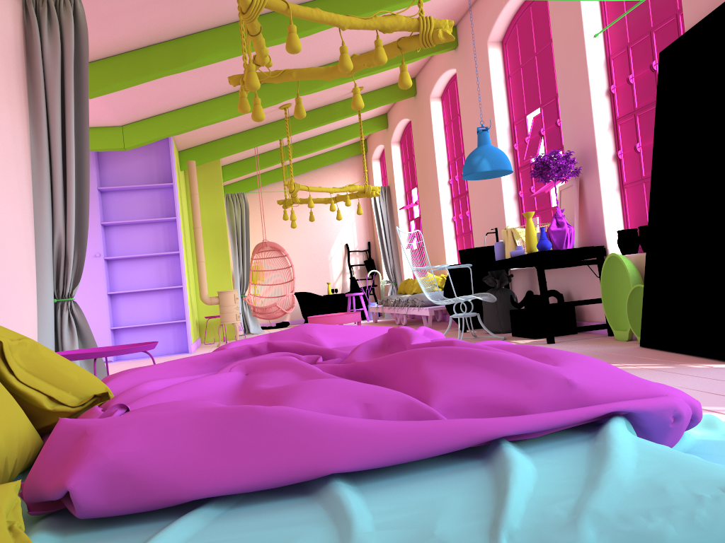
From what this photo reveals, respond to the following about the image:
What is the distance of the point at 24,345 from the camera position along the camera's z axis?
5.88 ft

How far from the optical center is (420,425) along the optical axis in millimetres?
1333

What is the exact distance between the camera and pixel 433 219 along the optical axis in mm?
10357

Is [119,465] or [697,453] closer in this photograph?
[119,465]

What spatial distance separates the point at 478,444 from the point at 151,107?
712 cm

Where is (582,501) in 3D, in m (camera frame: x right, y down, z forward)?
(0.39, 0.40, 1.13)

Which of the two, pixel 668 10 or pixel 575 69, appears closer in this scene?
pixel 668 10

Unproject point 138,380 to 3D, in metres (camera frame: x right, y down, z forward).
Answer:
(-0.75, 0.34, 2.09)

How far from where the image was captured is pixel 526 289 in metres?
7.30

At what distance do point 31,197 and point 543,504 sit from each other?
3771 millimetres

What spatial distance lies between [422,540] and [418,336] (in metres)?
0.88

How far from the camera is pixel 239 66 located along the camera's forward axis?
718cm

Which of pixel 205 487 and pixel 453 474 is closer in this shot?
pixel 205 487

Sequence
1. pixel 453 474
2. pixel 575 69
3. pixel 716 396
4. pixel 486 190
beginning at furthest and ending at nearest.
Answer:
pixel 486 190, pixel 575 69, pixel 716 396, pixel 453 474

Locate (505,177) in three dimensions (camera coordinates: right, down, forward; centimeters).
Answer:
(175, -124, 770)

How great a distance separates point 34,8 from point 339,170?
1062cm

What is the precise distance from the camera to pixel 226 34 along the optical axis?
19.7 feet

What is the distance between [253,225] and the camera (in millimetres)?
14159

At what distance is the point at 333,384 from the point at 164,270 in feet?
25.4

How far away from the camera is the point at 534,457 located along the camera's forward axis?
1.37 metres

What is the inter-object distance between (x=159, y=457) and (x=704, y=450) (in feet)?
5.61

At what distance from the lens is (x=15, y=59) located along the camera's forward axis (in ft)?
12.6

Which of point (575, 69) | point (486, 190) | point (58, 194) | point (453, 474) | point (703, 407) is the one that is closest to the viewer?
point (453, 474)
